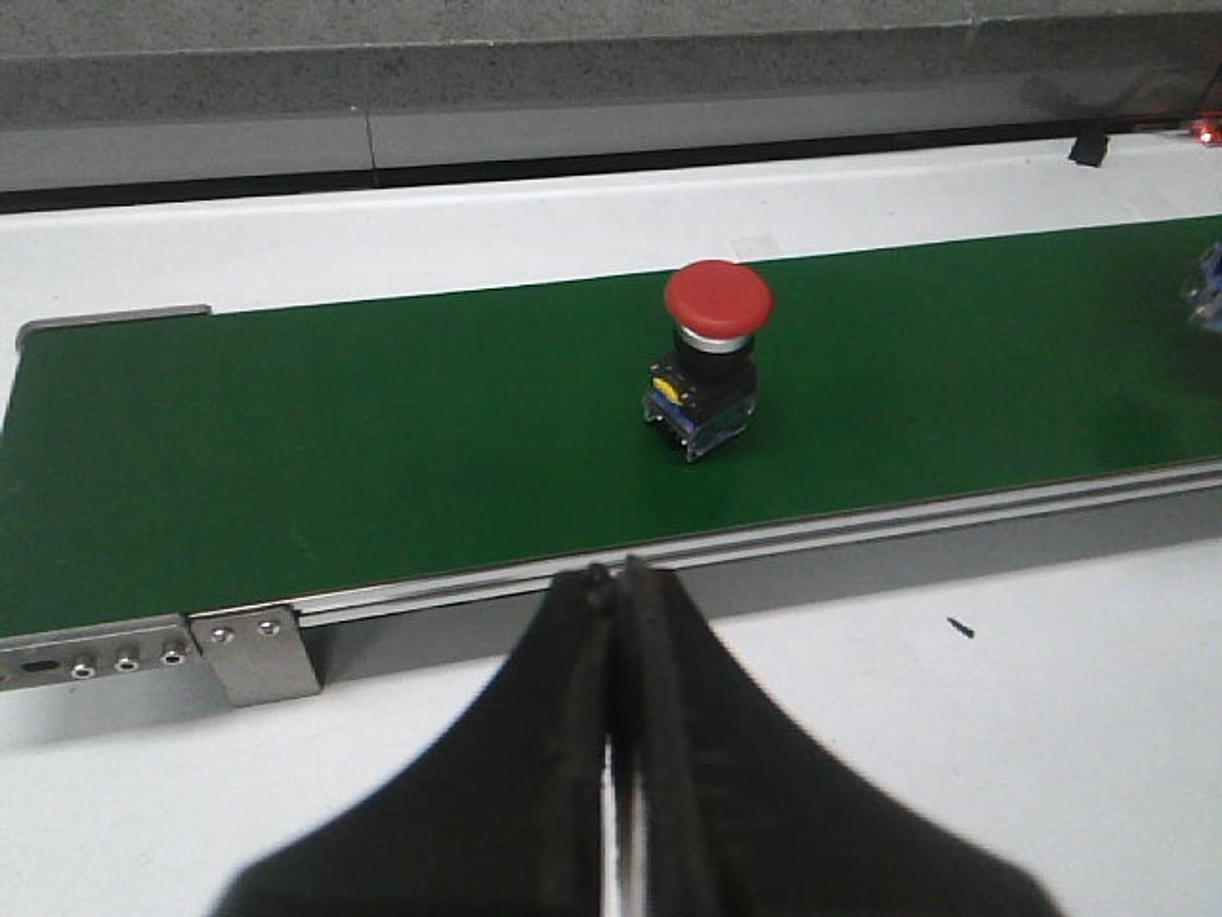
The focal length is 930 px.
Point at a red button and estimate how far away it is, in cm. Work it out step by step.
Pixel: (722, 300)
Opposite edges: (666, 286), (770, 312)
Size in the image = sqrt((770 - 666)**2 + (312 - 286)**2) = 107 px
Real size ~ 3.8 cm
Distance = focal length * real size / size in the image = 930 * 3.8 / 107 = 33.0 cm
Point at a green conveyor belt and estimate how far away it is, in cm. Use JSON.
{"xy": [201, 463], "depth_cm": 36.2}
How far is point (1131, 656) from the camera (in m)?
0.409
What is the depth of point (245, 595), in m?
0.326
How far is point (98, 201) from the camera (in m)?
0.559
